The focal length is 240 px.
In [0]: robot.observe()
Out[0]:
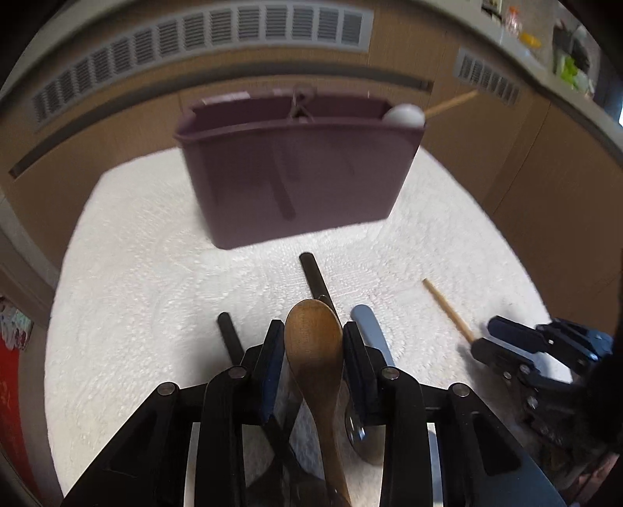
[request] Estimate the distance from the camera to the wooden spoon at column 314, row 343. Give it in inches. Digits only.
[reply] 4.5
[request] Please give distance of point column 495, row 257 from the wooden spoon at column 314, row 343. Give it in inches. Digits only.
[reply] 9.5
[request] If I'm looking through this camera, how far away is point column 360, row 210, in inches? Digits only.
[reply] 8.2
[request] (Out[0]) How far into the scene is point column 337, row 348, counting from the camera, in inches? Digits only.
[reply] 4.5
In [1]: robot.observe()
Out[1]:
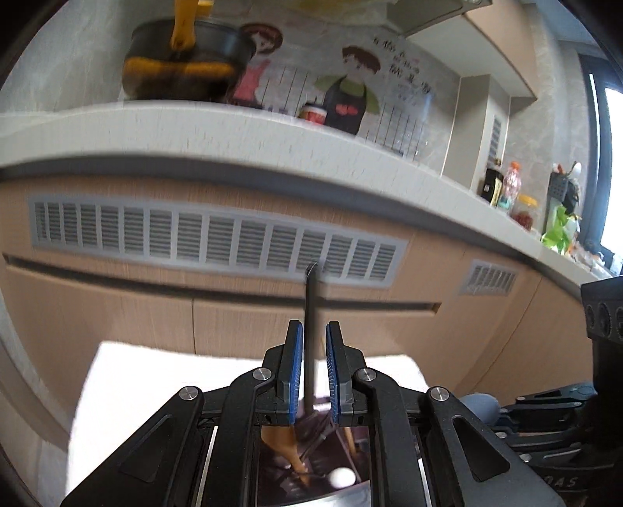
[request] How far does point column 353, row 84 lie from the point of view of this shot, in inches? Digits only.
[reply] 27.3
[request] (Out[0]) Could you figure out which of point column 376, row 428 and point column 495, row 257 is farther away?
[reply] point column 495, row 257
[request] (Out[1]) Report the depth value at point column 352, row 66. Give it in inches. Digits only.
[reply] 25.8
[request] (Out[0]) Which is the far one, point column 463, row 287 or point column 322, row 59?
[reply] point column 322, row 59
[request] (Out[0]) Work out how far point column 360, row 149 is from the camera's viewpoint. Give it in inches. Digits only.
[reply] 6.1
